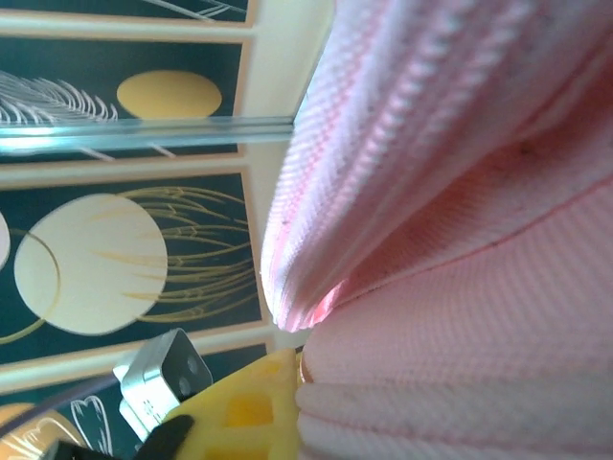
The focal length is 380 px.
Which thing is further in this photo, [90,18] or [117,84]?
[117,84]

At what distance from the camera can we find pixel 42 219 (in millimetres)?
688

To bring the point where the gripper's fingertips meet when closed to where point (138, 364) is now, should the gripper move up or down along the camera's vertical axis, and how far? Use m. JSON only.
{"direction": "down", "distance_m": 0.033}

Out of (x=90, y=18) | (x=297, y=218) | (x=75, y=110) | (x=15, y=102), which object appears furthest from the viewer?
(x=75, y=110)

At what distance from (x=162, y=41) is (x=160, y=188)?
286mm

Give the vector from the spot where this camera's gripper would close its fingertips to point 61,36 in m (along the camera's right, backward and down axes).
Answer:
(-0.338, -0.421, -0.305)

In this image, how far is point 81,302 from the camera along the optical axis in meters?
0.668

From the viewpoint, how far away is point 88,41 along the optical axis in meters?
0.531

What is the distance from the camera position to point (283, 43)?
59.1 cm

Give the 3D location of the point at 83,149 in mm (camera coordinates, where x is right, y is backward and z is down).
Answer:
(-431, -727, -163)

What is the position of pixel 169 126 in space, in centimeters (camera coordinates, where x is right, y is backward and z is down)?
(-27.4, -75.4, -21.4)

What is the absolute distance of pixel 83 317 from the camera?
2.174ft

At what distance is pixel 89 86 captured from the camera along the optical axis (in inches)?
24.38

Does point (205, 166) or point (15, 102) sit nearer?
point (15, 102)

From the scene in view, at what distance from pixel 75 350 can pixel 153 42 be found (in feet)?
1.705

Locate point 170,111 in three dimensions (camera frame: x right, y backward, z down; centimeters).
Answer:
(-26.0, -72.5, -23.6)

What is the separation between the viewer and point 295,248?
3.52 inches

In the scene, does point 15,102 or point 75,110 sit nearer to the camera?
point 15,102

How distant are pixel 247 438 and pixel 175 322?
2.271 ft

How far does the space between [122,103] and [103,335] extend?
41.6 centimetres

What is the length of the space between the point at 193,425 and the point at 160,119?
77.8 centimetres

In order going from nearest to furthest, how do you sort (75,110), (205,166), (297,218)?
(297,218) < (75,110) < (205,166)

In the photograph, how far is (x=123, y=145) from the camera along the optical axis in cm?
73.9

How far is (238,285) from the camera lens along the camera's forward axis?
0.740 metres

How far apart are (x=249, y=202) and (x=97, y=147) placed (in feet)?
1.019

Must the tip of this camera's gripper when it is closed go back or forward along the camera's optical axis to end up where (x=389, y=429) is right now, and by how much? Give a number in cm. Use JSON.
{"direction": "back", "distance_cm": 3.3}

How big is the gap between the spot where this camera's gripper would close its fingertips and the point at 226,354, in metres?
0.657
